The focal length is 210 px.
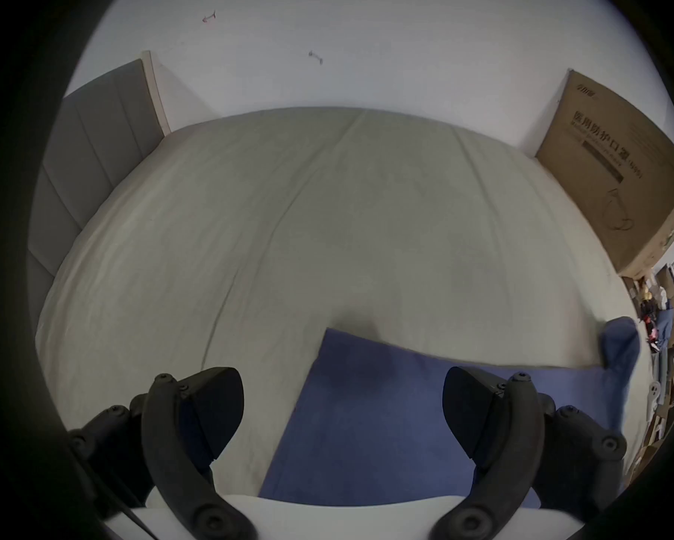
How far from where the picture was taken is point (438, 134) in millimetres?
431

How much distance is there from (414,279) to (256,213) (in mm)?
192

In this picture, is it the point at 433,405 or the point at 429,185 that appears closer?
the point at 433,405

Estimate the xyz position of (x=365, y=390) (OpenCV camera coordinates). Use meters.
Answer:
(0.020, 0.087, 0.137)

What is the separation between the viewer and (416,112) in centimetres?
53.6

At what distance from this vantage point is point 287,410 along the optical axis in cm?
12.8

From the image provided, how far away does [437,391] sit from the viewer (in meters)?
0.134

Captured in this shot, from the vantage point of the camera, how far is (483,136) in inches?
20.02

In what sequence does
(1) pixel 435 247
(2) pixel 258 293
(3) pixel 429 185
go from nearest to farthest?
(2) pixel 258 293, (1) pixel 435 247, (3) pixel 429 185

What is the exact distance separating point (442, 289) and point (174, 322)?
10.23 inches

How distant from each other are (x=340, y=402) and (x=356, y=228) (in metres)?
0.168

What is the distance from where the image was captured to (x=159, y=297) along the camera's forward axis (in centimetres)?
17.2

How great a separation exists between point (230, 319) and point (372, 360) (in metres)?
0.122

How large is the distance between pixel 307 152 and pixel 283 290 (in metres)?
0.261

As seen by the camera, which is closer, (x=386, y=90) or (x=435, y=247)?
(x=435, y=247)

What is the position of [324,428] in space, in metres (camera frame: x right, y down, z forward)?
(-0.010, 0.111, 0.121)

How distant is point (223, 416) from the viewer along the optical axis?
66mm

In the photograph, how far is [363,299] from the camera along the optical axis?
179 millimetres

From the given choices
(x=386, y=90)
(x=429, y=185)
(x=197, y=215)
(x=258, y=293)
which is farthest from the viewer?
(x=386, y=90)

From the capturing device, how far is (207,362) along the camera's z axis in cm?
14.2

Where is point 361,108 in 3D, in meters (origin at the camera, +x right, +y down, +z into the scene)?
(0.070, -0.493, 0.519)

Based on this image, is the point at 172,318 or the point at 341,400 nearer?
the point at 341,400

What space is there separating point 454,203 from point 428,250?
0.113 metres
